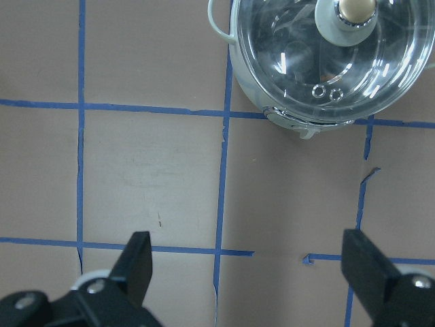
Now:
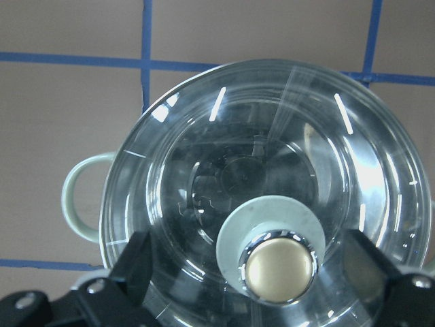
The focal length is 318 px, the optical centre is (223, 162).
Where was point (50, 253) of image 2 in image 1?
[165, 98]
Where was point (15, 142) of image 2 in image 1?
[148, 15]
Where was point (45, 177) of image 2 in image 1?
[166, 40]
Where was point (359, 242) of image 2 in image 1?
on the gripper
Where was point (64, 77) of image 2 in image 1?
out of view
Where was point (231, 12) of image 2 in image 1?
out of view
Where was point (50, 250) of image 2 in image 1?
[165, 96]
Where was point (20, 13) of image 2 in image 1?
out of view
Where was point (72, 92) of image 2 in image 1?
out of view
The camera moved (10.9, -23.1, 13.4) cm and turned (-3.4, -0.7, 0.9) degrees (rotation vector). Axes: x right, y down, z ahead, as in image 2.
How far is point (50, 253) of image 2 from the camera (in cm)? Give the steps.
Match in image 1: (165, 98)
Lens distortion: small
Without the rotation = (165, 98) rotated by (3.4, 0.7, -0.9) degrees = (167, 79)
Parallax in y = 79 - 253 = -174 px
Pixels from centre = 79 - 162 = -83 px
Depth = (focal length · move down - pixels from centre · move ahead) / parallax = (318 · (-23.1) - (-83) · 13.4) / (-174) = (-7345.8 - (-1112.2)) / (-174) = -6233.6 / (-174) = 35.8 cm
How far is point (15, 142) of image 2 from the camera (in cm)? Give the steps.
Match in image 1: (148, 15)
Lens distortion: small
Without the rotation = (148, 15) rotated by (3.4, 0.7, -0.9) degrees = (147, -7)
Parallax in y = -7 - 142 = -149 px
Pixels from centre = -7 - 162 = -169 px
Depth = (focal length · move down - pixels from centre · move ahead) / parallax = (318 · (-23.1) - (-169) · 13.4) / (-149) = (-7345.8 - (-2264.6)) / (-149) = -5081.2 / (-149) = 34.1 cm
